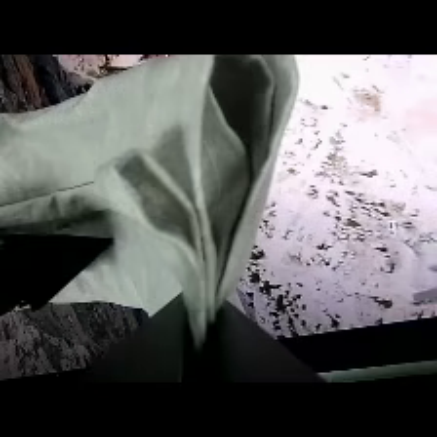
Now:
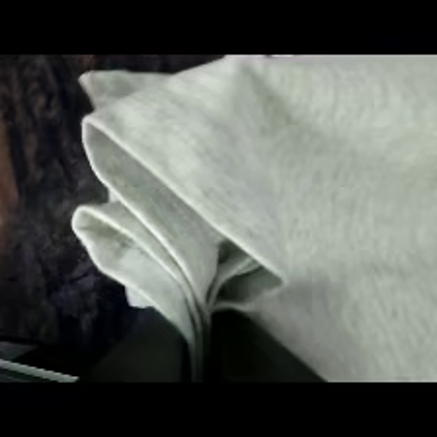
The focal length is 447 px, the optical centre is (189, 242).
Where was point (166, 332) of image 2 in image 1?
on the gripper
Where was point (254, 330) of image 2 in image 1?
on the gripper
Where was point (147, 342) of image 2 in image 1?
on the gripper
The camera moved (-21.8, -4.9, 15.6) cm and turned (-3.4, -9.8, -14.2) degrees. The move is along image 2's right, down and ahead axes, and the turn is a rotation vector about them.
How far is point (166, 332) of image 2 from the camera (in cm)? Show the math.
In image 1: it moves with the camera, so can't triangulate
Depth ≈ 15.2 cm
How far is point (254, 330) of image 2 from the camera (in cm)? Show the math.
In image 1: it moves with the camera, so can't triangulate
Depth ≈ 15.3 cm
